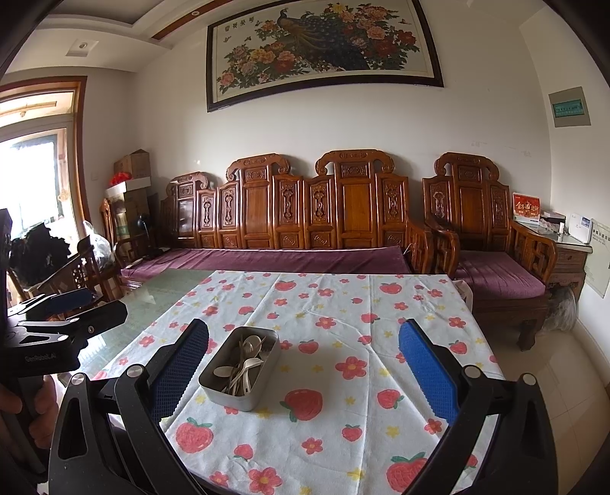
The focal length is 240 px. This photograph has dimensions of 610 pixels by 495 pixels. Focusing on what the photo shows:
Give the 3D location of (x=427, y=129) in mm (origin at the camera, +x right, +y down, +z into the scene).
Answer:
(828, -854, 1241)

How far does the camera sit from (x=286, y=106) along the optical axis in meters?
1.431

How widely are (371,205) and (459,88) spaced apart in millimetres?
1150

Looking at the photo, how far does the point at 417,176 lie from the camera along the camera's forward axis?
137.2 centimetres

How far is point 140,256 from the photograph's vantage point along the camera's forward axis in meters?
1.673

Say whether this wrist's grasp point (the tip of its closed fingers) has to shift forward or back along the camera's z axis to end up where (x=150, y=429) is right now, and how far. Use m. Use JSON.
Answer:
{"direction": "back", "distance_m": 0.088}

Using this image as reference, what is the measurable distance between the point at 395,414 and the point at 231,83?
83.30 inches

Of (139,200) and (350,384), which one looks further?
(139,200)

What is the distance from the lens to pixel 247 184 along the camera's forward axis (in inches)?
64.77

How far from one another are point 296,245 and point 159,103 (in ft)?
6.566

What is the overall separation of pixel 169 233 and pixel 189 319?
1.553 meters

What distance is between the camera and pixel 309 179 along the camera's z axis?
153.1cm

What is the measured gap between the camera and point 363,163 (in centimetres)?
140.4

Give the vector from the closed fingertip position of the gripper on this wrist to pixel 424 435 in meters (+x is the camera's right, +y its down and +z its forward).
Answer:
(0.207, 0.272, 0.148)

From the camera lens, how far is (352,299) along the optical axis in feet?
2.420

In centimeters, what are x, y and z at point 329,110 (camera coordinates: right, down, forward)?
(17.9, -100.3, 137.3)

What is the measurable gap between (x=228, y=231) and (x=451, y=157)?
1.699m

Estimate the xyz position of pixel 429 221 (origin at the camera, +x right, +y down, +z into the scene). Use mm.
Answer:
(739, -209, 1230)

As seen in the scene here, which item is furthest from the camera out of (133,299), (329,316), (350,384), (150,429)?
(133,299)

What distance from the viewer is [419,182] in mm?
1379

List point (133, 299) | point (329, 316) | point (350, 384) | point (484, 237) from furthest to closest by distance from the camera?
point (484, 237)
point (133, 299)
point (329, 316)
point (350, 384)

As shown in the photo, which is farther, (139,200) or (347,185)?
(139,200)

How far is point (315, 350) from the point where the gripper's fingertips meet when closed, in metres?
0.451

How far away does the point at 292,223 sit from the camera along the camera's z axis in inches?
62.86

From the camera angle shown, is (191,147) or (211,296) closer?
(211,296)

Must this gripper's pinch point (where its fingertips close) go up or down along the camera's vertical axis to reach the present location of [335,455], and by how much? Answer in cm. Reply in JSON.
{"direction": "down", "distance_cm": 28.6}

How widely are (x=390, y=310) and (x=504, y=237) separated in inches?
49.99
